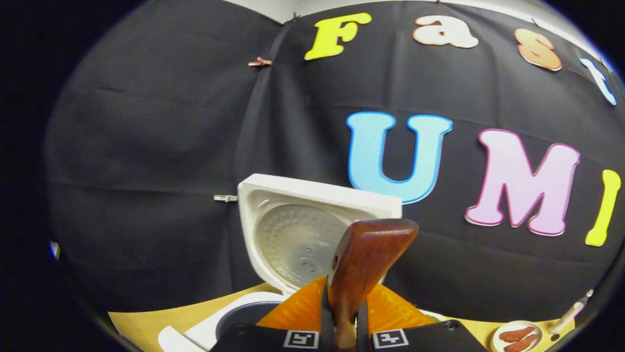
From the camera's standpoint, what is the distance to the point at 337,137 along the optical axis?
2.163 ft

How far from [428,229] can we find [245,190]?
19.76 inches

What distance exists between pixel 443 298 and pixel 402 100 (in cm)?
74.1

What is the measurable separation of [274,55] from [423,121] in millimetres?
791

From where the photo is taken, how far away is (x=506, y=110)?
36.1cm

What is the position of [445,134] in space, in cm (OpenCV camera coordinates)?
(37.4, -14.1, 48.0)

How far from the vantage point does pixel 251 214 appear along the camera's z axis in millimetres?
305

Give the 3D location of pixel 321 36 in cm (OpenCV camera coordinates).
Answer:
(0.8, -71.1, 71.2)

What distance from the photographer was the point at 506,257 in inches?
13.38

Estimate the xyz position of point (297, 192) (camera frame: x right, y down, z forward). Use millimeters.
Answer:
(-19, 24, 260)

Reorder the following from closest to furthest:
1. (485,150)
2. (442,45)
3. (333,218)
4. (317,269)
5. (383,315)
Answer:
(383,315) < (333,218) < (317,269) < (485,150) < (442,45)

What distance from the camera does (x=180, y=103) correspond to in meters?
0.749

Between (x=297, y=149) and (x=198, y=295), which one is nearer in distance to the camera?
(x=297, y=149)

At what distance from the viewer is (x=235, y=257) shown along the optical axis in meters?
0.811

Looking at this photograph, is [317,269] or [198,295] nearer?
[317,269]

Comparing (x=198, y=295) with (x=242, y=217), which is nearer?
(x=242, y=217)

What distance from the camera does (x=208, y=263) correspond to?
2.691 ft

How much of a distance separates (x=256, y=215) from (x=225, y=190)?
0.587 metres

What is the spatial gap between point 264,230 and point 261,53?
0.986 metres

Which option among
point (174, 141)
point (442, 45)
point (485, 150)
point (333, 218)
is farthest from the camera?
point (174, 141)

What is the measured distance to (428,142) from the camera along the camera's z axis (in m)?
0.511

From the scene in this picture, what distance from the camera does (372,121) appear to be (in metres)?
0.598

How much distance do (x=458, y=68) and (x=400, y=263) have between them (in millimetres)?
749
